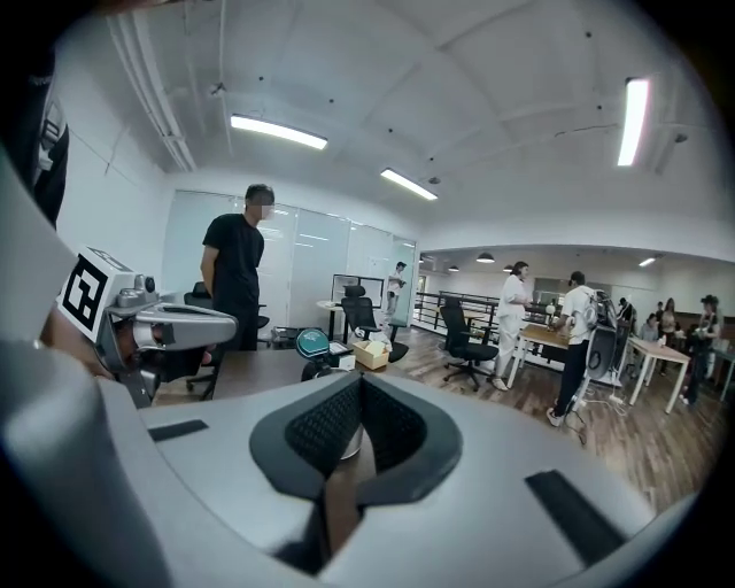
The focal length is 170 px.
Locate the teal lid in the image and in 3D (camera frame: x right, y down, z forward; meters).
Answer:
(311, 341), at (-0.133, 0.131, 0.416)

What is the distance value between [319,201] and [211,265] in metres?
2.704

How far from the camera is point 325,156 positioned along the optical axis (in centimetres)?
297.6

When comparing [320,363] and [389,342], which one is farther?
[389,342]

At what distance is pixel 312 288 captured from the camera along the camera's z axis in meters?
3.230

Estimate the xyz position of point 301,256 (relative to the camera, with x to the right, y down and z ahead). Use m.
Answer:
(-1.166, -0.602, 3.060)

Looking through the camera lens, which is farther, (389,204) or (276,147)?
(389,204)

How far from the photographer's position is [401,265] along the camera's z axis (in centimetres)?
422.9

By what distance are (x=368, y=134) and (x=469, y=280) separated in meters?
4.974

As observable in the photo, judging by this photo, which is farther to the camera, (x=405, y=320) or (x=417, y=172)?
(x=405, y=320)

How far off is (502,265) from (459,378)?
418.6cm

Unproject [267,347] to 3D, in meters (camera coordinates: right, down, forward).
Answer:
(-1.642, 0.976, 2.613)

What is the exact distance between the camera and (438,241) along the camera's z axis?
4.187m

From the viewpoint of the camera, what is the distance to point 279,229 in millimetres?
2811

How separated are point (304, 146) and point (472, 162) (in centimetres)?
296.1

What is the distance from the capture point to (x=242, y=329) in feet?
3.627

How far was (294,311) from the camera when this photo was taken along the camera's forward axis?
121.16 inches

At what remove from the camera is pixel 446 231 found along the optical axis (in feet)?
13.074
